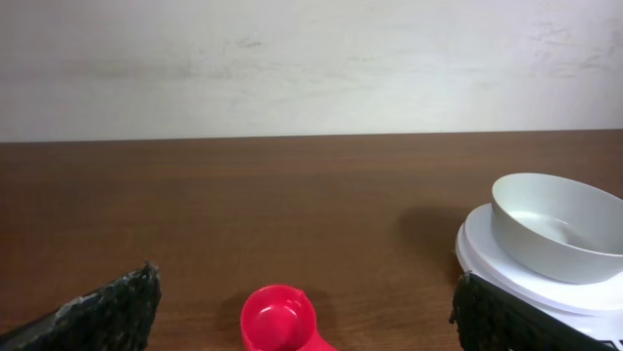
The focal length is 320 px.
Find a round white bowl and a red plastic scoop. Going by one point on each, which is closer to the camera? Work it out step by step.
Round white bowl: pixel (557, 223), depth ≈ 32.7 cm
Red plastic scoop: pixel (277, 318), depth ≈ 27.0 cm
Depths: 27.0 < 32.7
Closer: red plastic scoop
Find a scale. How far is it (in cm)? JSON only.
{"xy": [585, 305], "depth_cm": 25.1}
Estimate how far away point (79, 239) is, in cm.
36.3
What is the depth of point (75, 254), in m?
0.341
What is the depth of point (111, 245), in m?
0.356
